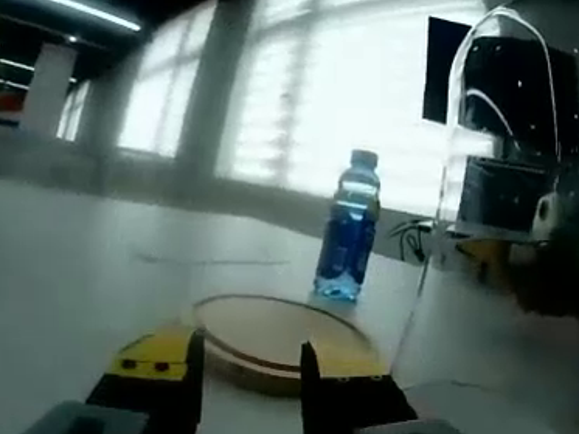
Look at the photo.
Input: Point x=263, y=3 and point x=191, y=220: which is further from the camera?
Output: That's point x=263, y=3.
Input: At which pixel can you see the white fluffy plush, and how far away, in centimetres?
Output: I can't spot any white fluffy plush.
Input: Compare point x=463, y=408 with the bottle: which one is closer to the camera?
Output: I'd say point x=463, y=408.
Input: Depth to point x=318, y=369, please.
Output: Approximately 9.3 centimetres.
